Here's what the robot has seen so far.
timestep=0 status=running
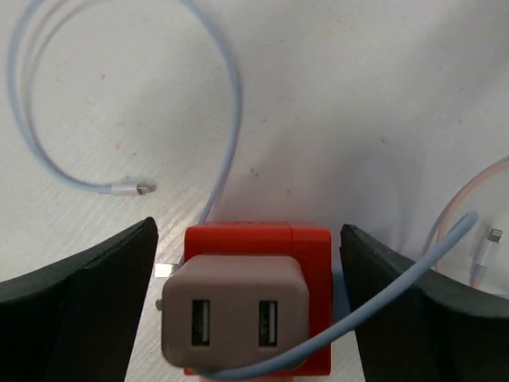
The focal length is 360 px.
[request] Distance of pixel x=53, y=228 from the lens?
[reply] 0.203 metres
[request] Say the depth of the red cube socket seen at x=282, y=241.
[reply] 0.140 metres
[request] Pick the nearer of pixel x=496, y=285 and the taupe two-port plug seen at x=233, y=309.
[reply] the taupe two-port plug seen at x=233, y=309
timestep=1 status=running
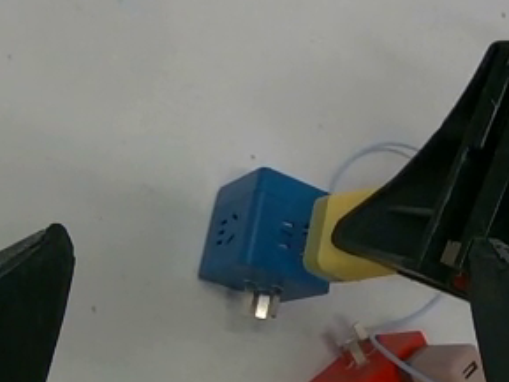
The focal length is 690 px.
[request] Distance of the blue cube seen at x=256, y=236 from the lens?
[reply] 0.376 metres
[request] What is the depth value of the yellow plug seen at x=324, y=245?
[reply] 0.337 metres
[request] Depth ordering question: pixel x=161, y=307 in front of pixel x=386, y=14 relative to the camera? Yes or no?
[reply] yes
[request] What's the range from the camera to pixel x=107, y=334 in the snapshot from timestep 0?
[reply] 0.105 metres
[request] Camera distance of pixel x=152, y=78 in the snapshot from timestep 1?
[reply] 0.435 metres
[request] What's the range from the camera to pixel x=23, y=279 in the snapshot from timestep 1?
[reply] 0.127 metres
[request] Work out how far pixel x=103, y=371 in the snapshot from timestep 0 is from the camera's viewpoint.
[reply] 0.103 metres
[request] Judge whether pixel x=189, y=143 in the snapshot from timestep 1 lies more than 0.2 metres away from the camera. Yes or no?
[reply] yes
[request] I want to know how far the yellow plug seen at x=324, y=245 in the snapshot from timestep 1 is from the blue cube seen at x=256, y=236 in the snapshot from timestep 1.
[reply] 0.051 metres
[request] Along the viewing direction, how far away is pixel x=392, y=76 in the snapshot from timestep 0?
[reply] 0.200 metres
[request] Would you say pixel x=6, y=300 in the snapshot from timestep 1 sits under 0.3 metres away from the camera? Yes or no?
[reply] yes
